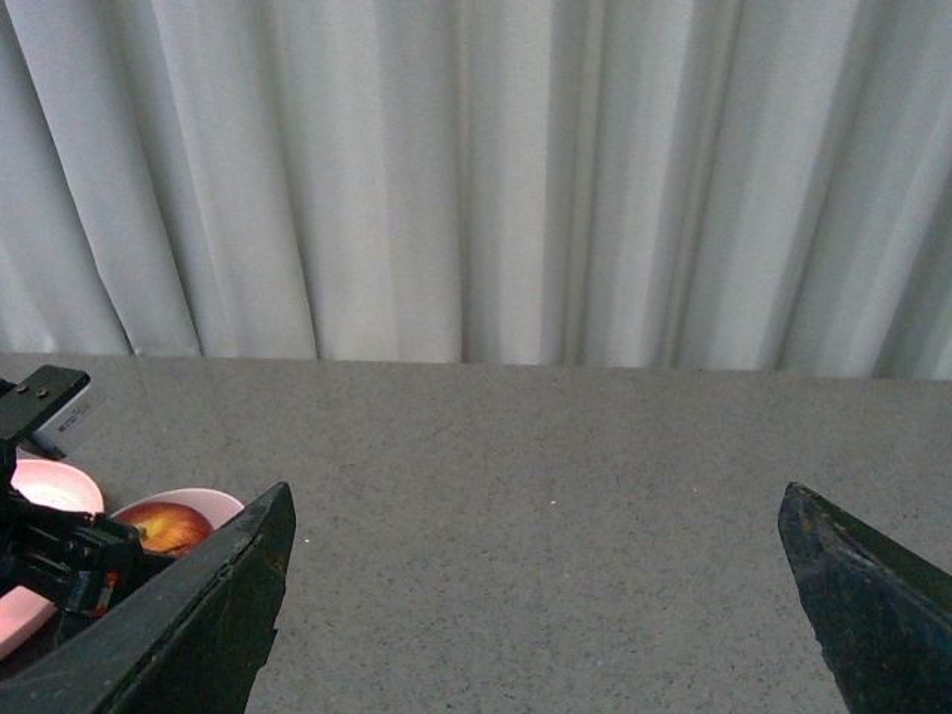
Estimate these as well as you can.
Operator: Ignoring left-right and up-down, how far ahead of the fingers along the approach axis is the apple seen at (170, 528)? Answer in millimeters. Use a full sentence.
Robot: The axial distance from the jaws to the apple seen at (170, 528) is 229 mm.
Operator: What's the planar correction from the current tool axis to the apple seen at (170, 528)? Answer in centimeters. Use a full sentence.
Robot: The alignment correction needed for the apple seen at (170, 528) in the gripper's frame is 22.8 cm left and 24.3 cm down.
